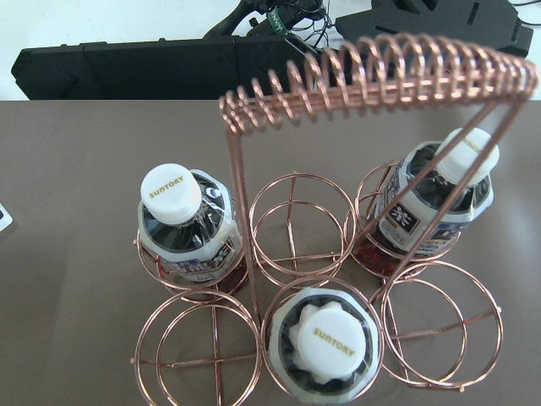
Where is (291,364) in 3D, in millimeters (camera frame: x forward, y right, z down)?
(254, 13, 103)

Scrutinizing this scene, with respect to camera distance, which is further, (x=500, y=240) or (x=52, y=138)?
(x=52, y=138)

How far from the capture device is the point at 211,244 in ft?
0.80

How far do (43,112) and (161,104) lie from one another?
0.484 ft

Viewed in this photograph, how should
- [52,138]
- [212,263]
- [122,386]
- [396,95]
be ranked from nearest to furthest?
[396,95], [212,263], [122,386], [52,138]

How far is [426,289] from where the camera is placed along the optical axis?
1.327 feet

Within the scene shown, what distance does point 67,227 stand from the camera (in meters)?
0.43

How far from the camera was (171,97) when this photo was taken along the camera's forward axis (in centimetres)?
55.1

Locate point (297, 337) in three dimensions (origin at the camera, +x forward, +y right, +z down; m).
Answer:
(0.240, 0.016, 0.081)

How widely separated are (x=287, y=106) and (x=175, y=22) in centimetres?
64.9

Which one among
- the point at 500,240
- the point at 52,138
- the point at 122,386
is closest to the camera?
the point at 122,386

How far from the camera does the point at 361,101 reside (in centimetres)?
13.5

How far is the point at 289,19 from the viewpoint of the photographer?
57.8 cm

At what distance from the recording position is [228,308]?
379 mm

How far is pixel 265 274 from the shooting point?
399 mm

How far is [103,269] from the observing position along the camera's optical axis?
41.0cm

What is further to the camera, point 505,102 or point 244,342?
point 244,342

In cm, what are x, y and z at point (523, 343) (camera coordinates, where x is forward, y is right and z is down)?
(38.3, 24.7, 13.6)

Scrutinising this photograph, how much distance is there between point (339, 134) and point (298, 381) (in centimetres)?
31.2

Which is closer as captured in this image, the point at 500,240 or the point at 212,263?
the point at 212,263

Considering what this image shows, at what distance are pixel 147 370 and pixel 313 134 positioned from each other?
31.6 cm

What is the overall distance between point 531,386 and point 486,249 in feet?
0.44

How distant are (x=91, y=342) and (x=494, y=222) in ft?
1.45
